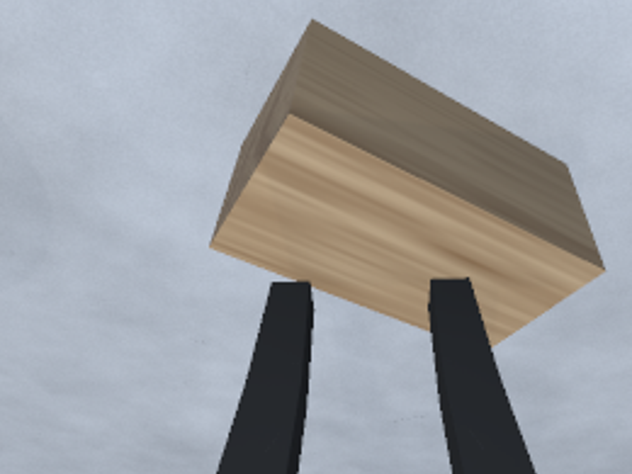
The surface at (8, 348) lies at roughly 235 mm from the camera.
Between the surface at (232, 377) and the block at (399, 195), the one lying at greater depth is the surface at (232, 377).
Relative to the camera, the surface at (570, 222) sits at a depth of 117 mm.
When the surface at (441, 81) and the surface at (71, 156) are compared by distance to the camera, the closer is the surface at (441, 81).
